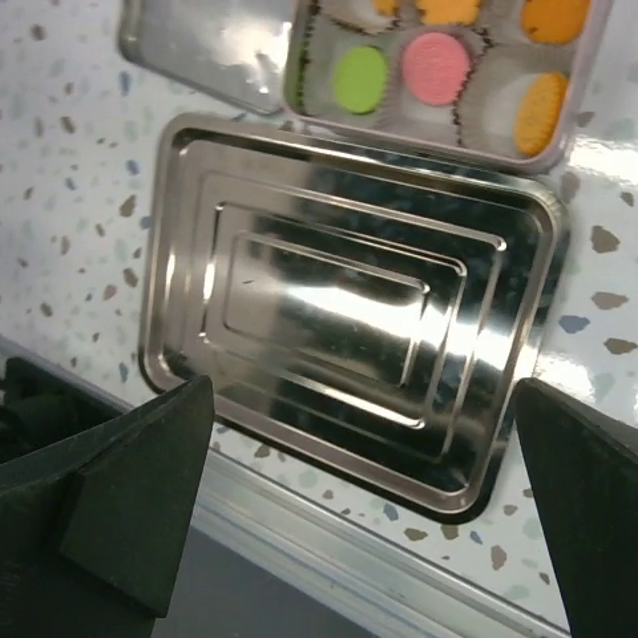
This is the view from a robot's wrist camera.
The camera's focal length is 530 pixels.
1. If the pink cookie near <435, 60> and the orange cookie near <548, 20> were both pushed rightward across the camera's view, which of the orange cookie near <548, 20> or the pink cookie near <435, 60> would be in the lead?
the orange cookie
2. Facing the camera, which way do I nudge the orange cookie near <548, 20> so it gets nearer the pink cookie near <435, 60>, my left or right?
right
